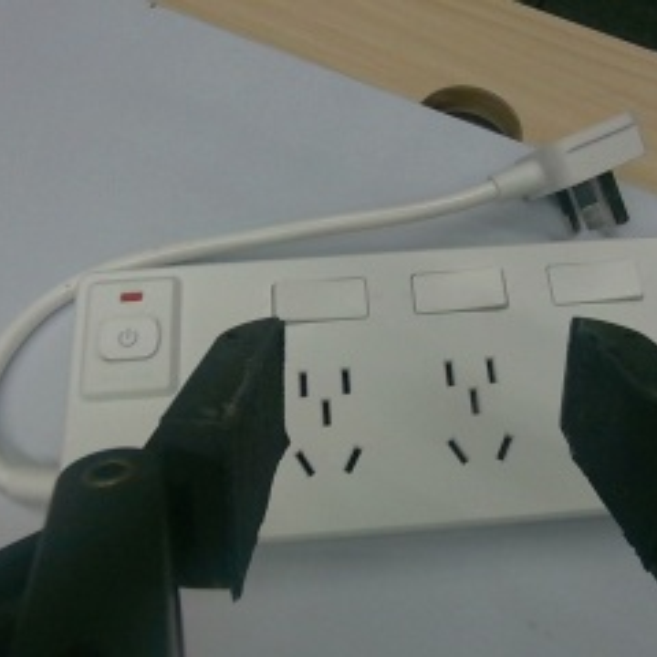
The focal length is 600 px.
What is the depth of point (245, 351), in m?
0.088
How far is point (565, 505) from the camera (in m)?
0.167
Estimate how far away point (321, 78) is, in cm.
25.0
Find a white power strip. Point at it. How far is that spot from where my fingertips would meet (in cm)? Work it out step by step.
Where the fingertips would meet: at (418, 362), depth ≈ 11.2 cm
White power strip: at (431, 332), depth ≈ 18.4 cm
Ahead = object depth - fingertip depth = 18.4 - 11.2 = 7.2 cm
Right of the fingertips ≈ 1.0 cm
Down from the fingertips ≈ -0.5 cm
Total distance = √(ahead² + right² + down²) = √(7.2² + 1.0² + (-0.5)²) = 7.3 cm
